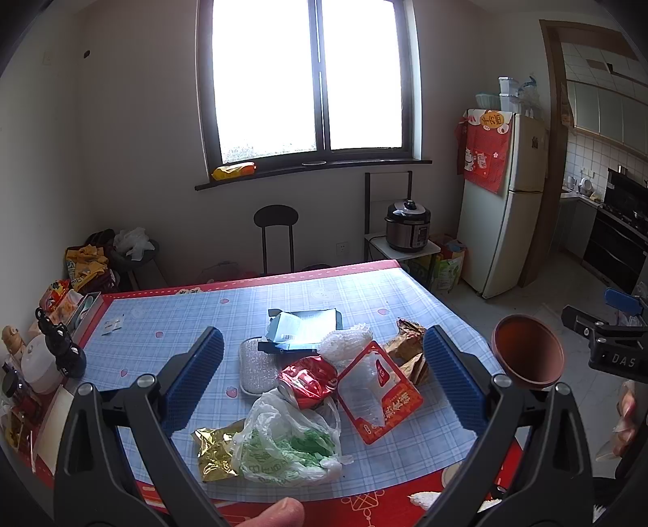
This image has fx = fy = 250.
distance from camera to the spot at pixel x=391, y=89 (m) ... 1.42
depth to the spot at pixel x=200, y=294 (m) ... 0.69
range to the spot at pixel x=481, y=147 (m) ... 1.30
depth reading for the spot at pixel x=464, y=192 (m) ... 1.59
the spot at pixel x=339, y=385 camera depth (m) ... 0.33
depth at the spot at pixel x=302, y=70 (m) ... 1.21
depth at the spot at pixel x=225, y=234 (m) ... 1.42
